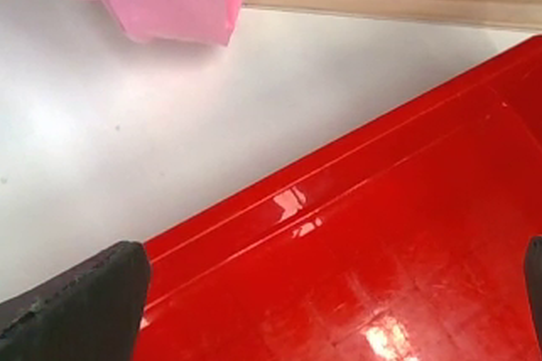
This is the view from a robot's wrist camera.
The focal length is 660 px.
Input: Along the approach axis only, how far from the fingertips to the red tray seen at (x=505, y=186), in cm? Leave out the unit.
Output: 24.5
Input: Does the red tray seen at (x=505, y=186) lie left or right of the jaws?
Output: right
